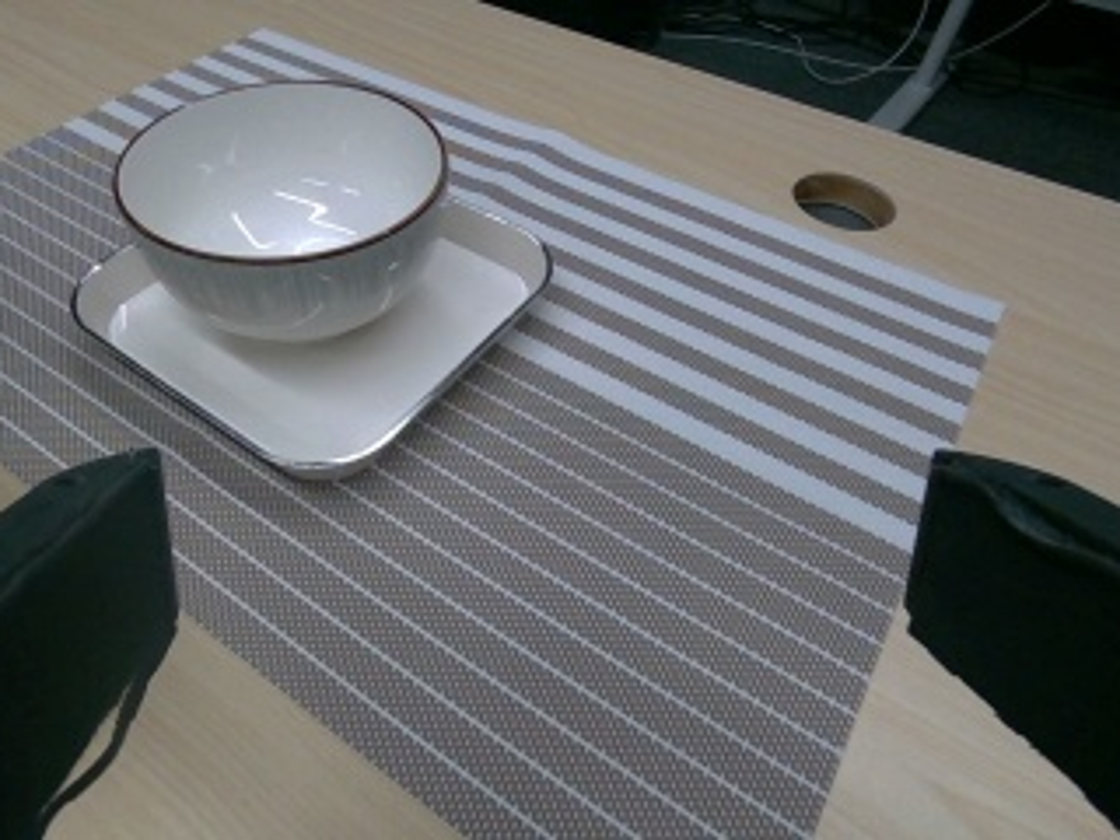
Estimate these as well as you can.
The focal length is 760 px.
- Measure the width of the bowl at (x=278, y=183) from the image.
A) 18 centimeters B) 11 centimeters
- B
